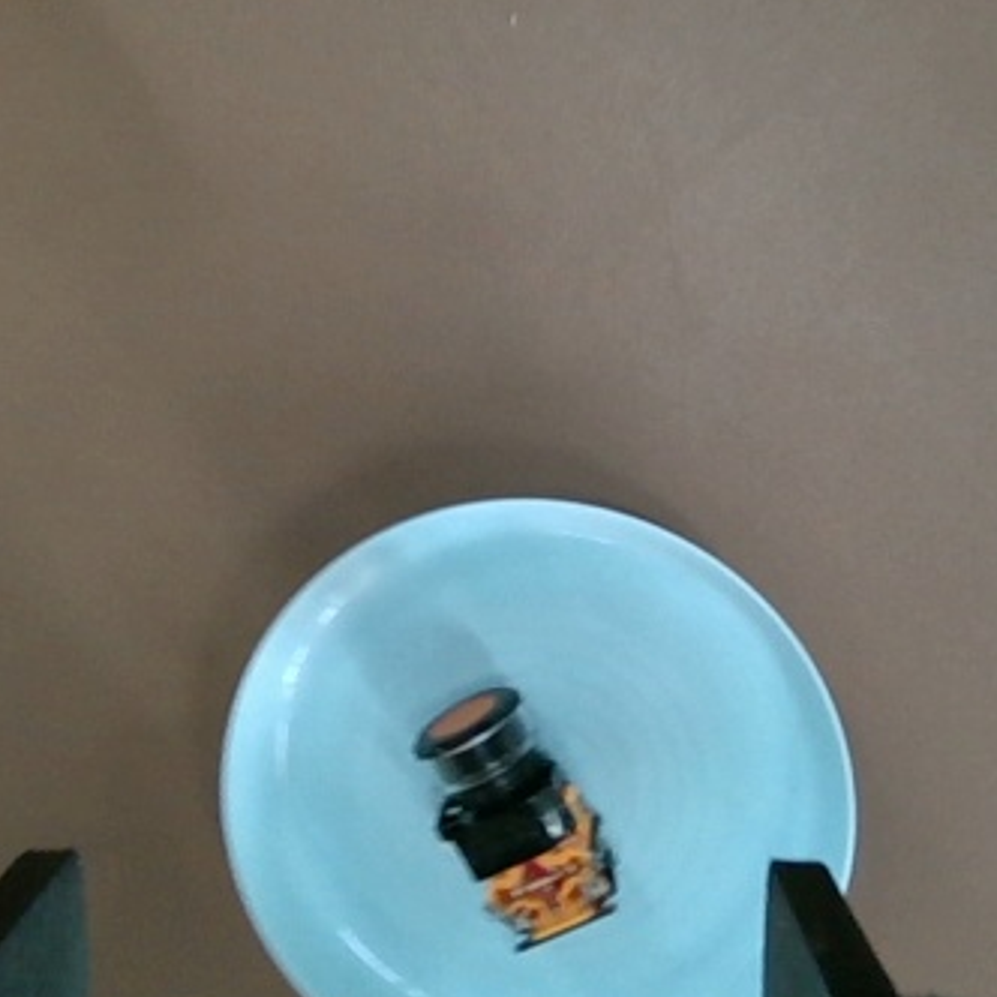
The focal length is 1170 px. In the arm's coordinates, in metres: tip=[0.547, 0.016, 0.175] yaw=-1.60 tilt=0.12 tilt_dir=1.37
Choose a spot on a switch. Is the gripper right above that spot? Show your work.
Switch: at (512, 812)
Going straight down, the gripper lands at: (536, 614)
Offset right in the picture ≈ -0.006 m
Offset up in the picture ≈ -0.052 m
Picture right, in the arm's axes = (cos(yaw), sin(yaw)) = (cos(-1.60), sin(-1.60)) = (-0.029, -1.000)
Picture up, in the arm's axes = (-sin(yaw), cos(yaw)) = (1.000, -0.029)
Move = offset right × picture right + offset up × picture up = -0.006 × (-0.029, -1.000) + (-0.052) × (1.000, -0.029) = (-0.052, 0.008) m
Goal = tip + move = (0.547, 0.016) + (-0.052, 0.008) = (0.495, 0.024) m
Length of the move = √((-0.052)² + 0.008²) = 0.053 m
Lined up (within 0.02 m)? 0.053 ≥ 0.02, so no
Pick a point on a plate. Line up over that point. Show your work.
Plate: at (340, 716)
Going straight down, the gripper lands at: (536, 614)
Offset right in the picture ≈ -0.059 m
Offset up in the picture ≈ -0.032 m
Picture right, in the arm's axes = (cos(yaw), sin(yaw)) = (cos(-1.60), sin(-1.60)) = (-0.029, -1.000)
Picture up, in the arm's axes = (-sin(yaw), cos(yaw)) = (1.000, -0.029)
Move = offset right × picture right + offset up × picture up = -0.059 × (-0.029, -1.000) + (-0.032) × (1.000, -0.029) = (-0.030, 0.060) m
Goal = tip + move = (0.547, 0.016) + (-0.030, 0.060) = (0.517, 0.076) m
Length of the move = √((-0.030)² + 0.060²) = 0.067 m
Lined up already (within 0.02 m)? 0.067 ≥ 0.02, so no
